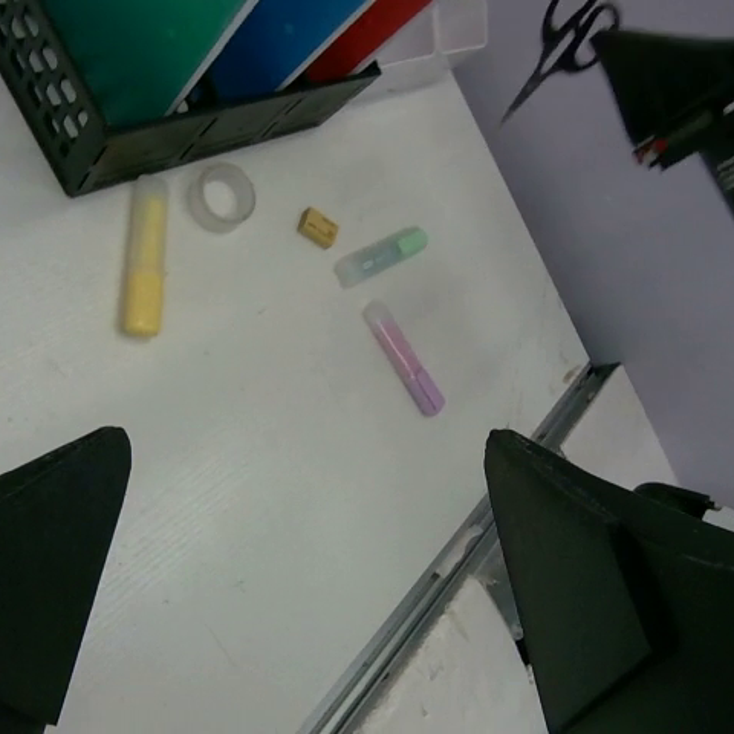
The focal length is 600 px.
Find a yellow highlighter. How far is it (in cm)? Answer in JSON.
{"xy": [147, 228], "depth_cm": 41.3}
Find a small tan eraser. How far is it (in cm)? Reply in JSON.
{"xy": [317, 228], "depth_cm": 50.8}
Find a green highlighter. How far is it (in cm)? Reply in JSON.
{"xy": [402, 245], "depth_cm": 56.4}
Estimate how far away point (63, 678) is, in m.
0.115
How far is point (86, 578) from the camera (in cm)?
12.5
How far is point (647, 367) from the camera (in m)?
0.765
